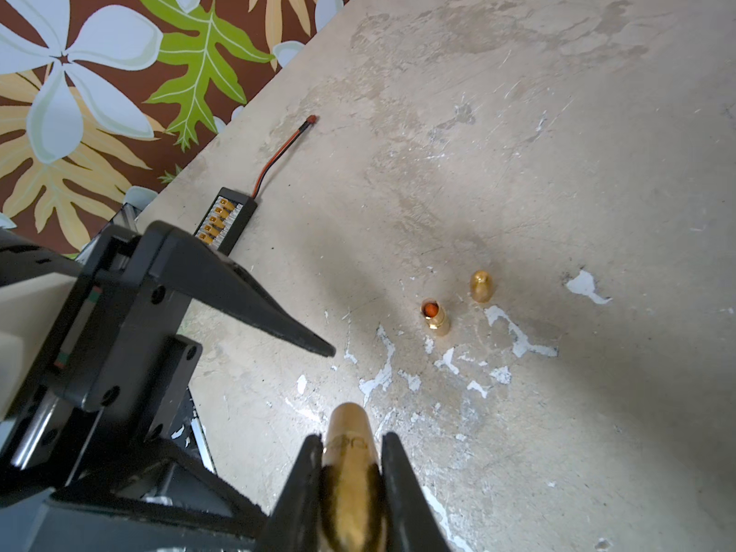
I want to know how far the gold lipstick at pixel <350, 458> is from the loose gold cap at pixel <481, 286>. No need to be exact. approximately 21 centimetres
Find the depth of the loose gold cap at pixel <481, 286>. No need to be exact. approximately 27 centimetres
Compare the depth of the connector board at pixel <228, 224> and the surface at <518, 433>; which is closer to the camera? the surface at <518, 433>
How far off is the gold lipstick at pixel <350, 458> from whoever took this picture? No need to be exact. approximately 9 centimetres
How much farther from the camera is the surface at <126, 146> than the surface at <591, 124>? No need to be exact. approximately 18 centimetres
